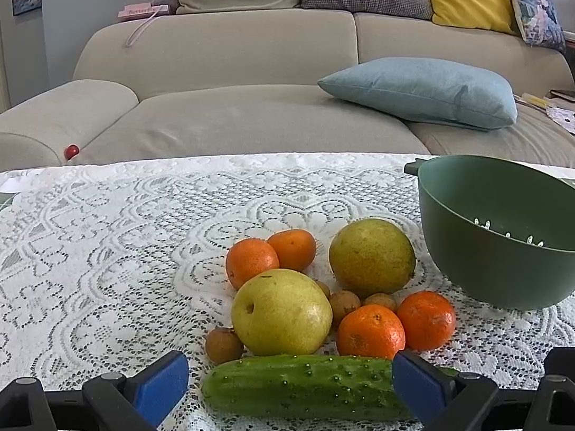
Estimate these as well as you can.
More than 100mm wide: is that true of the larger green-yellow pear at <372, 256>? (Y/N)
N

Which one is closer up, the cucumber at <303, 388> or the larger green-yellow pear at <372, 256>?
the cucumber

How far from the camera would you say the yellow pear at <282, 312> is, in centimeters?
about 23cm

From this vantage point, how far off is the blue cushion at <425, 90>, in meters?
about 0.76m

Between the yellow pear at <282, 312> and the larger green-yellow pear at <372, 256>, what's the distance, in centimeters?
about 9cm

